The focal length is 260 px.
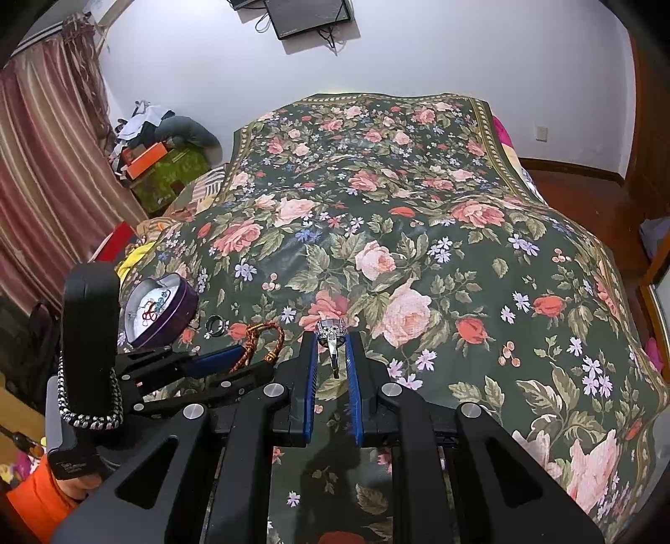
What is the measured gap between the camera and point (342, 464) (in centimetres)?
10.6

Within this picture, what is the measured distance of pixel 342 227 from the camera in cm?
23.9

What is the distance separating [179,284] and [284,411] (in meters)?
0.227

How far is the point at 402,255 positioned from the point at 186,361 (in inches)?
7.62

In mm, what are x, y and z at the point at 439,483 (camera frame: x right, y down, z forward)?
(25, 46, 40)

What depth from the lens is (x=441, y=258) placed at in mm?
171

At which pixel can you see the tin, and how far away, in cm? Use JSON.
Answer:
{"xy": [159, 310], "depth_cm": 23.5}

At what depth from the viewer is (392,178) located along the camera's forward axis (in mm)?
392

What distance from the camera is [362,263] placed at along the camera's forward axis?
0.215m

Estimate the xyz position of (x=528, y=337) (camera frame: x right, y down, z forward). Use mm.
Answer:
(112, 33, 109)

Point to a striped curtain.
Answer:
(46, 168)

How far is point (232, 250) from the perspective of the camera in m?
0.270

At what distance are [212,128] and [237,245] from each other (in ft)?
5.392

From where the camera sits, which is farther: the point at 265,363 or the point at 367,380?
the point at 265,363

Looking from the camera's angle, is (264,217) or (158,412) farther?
(264,217)

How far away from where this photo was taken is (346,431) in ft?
0.395

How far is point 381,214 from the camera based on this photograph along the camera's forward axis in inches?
9.43

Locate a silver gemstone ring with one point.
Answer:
(331, 333)

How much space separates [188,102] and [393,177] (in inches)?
65.92

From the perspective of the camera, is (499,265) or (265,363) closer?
(499,265)
